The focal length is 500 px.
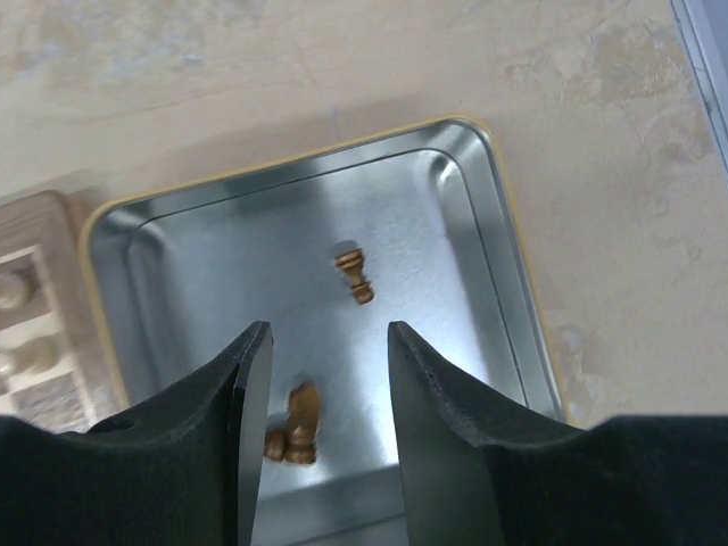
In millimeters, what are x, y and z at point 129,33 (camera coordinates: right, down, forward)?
(-126, -129, 258)

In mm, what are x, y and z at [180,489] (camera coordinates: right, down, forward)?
(-23, 27, 59)

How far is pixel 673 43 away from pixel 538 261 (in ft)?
0.478

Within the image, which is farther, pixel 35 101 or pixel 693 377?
pixel 693 377

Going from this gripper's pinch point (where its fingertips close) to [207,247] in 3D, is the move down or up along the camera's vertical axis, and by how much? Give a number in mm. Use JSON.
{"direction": "up", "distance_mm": 31}

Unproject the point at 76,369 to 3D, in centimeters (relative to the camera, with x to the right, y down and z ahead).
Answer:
(-13.5, 4.5, 22.3)

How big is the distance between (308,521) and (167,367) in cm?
10.8

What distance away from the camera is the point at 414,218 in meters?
0.263

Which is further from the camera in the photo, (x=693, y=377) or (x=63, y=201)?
(x=693, y=377)

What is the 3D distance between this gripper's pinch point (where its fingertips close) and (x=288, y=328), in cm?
11.0

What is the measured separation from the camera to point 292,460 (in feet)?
0.782

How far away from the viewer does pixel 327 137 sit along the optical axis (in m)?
0.265

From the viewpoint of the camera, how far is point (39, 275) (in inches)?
8.81

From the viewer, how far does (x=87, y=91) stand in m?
0.255

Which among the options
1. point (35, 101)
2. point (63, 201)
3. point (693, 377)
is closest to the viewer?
point (63, 201)

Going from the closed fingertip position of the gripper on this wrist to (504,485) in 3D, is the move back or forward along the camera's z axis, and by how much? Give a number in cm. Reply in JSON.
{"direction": "back", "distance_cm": 9.8}

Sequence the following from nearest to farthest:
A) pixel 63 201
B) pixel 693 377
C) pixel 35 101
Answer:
pixel 63 201 < pixel 35 101 < pixel 693 377

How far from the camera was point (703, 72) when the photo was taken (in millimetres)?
294

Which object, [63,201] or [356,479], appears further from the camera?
[356,479]

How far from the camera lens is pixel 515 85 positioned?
0.906 ft

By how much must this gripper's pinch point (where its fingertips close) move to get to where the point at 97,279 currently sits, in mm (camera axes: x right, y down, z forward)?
(-100, -15, 48)

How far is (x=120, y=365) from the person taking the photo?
19.7 cm

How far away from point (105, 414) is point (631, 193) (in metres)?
0.295

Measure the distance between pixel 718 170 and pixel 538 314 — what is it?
157 mm

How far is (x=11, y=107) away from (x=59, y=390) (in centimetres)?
15.3

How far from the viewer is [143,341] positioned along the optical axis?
0.238 m

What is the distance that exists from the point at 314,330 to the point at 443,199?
9.6cm
